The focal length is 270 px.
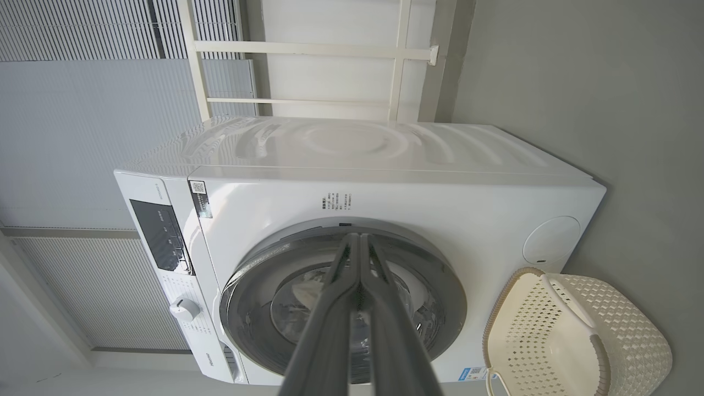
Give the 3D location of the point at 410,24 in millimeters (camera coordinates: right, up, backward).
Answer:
(225, 661, -1033)

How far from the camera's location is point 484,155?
0.482m

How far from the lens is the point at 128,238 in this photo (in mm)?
1393

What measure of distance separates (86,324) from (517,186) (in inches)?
99.49

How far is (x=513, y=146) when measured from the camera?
55.1 centimetres

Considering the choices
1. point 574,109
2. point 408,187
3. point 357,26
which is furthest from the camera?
point 357,26

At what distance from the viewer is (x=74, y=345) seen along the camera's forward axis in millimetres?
1657

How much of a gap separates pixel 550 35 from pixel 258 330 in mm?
873

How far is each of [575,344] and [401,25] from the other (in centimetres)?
104.4

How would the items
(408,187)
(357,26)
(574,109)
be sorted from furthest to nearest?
(357,26)
(574,109)
(408,187)

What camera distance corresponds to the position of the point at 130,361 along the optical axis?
5.645 feet

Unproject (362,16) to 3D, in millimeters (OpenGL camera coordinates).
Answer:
(38, 657, -981)

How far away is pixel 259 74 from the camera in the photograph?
41.48 inches

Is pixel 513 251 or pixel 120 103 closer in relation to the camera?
pixel 513 251

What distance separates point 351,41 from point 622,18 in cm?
80.7

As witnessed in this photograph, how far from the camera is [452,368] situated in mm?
675

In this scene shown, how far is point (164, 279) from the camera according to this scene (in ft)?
1.630

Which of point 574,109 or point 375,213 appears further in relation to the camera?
point 574,109

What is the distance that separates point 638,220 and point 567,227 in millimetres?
94

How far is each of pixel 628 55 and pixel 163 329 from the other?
2377mm

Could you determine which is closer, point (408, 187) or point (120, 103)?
point (408, 187)

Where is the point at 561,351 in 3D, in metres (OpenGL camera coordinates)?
(0.427, -0.319, -0.532)

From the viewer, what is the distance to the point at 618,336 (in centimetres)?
32.1
